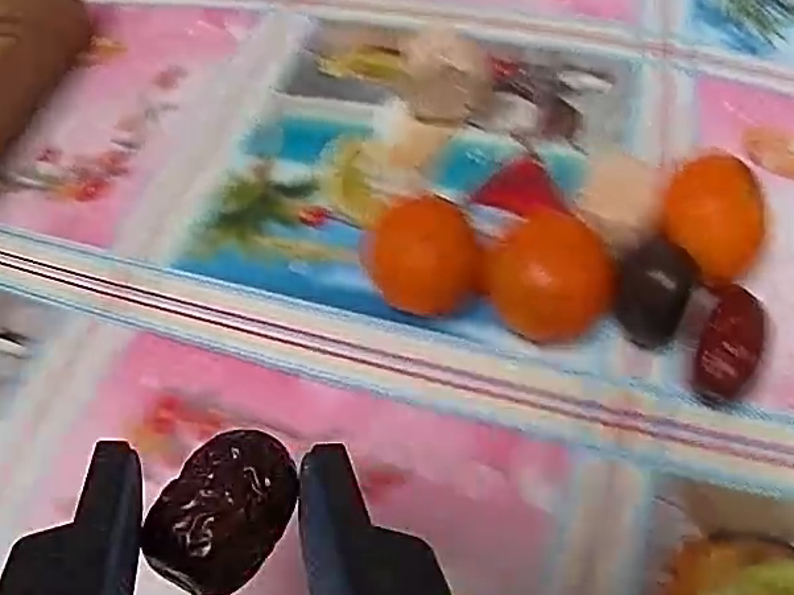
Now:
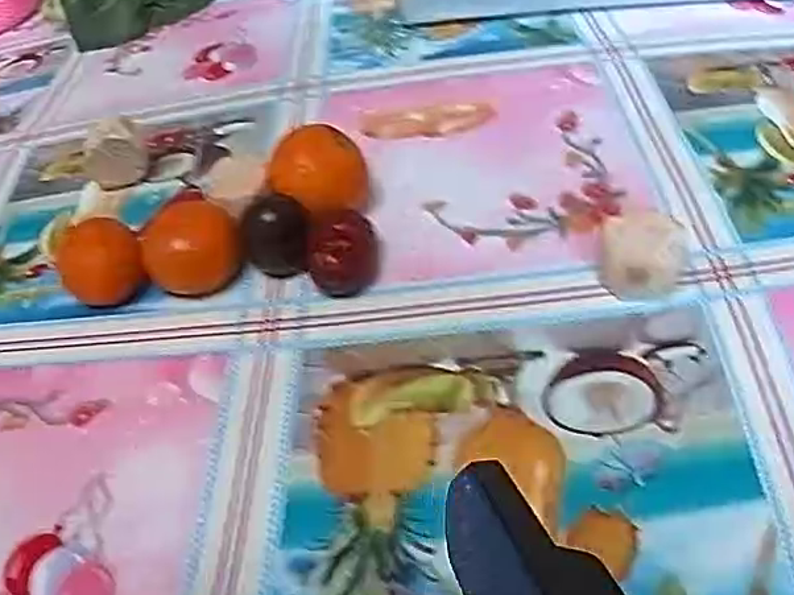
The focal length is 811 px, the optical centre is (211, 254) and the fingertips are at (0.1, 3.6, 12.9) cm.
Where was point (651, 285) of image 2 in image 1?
out of view
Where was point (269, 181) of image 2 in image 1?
[663, 219]
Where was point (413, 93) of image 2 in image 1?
out of view
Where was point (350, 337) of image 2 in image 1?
[713, 471]
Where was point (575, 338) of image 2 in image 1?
out of view
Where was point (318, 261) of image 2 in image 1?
[708, 365]
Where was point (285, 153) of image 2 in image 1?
[688, 188]
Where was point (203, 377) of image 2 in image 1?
[536, 476]
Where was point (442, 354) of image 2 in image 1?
out of view
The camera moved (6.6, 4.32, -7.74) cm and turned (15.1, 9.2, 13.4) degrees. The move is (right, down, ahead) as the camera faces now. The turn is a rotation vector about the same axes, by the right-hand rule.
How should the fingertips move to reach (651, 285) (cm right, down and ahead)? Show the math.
Match in image 1: out of view, so can't triangulate
Depth ≈ 20.9 cm
Right of the camera ≈ 12.7 cm
Down from the camera ≈ 0.9 cm
Offset = (right, down, depth) − fingertips = (12.7, 0.9, 20.9) − (0.1, 3.6, 12.9) = (12.6, -2.7, 8.0) cm
Is that point where the fingertips would close? no
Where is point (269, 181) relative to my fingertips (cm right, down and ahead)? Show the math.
Match in image 1: (663, 219)
Lens distortion: too large to triangulate
Depth ≈ 28.0 cm
Right of the camera = (x − centre x) × depth / focal length = (269 − 211) × 28.0 / 811 = 2.0 cm
Down from the camera = (y − centre y) × depth / focal length = (181 − 254) × 28.0 / 811 = -2.5 cm
Offset = (right, down, depth) − fingertips = (2.0, -2.5, 28.0) − (0.1, 3.6, 12.9) = (1.9, -6.1, 15.1) cm
Is that point where the fingertips would close? no
